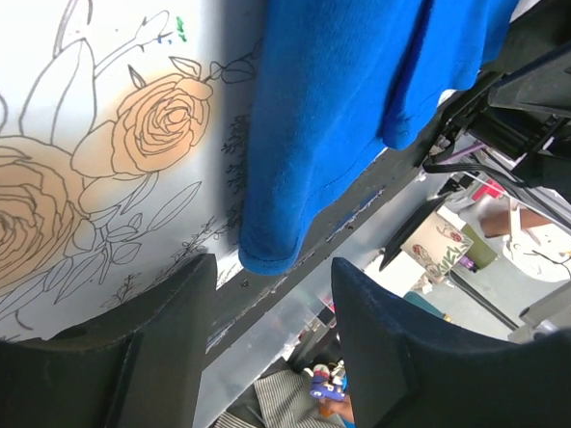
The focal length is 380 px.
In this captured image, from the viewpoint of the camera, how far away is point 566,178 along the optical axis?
0.332m

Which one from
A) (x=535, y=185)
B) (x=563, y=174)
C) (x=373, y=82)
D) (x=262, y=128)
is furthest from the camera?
(x=535, y=185)

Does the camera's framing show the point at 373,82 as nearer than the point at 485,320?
Yes

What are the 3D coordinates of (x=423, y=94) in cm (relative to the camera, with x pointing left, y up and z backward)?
(-6.4, 5.5, -17.6)

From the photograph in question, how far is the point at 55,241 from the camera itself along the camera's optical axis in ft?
0.271

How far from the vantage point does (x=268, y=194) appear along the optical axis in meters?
0.110

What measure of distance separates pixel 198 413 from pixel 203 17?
447mm

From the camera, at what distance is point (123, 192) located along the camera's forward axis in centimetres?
8.9

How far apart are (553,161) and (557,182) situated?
0.068ft

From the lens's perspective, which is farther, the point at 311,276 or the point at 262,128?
the point at 311,276

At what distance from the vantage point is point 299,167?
9.8 cm

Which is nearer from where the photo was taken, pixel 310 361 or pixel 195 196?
pixel 195 196

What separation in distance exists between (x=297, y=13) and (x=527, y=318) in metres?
0.926

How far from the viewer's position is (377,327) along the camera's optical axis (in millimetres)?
81

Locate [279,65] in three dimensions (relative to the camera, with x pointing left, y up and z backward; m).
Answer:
(0.001, 0.030, -0.076)

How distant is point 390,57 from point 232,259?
106mm

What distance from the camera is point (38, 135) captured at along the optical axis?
0.208 feet

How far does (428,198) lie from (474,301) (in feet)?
8.144

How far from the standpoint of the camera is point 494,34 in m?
0.217

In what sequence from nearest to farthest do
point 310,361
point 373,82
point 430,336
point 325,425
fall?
point 430,336 < point 373,82 < point 325,425 < point 310,361

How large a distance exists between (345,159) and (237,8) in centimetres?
9.2

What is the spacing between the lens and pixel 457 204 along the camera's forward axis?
1.639 metres

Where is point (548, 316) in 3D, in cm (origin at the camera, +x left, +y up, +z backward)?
(-52.6, -20.6, -76.1)
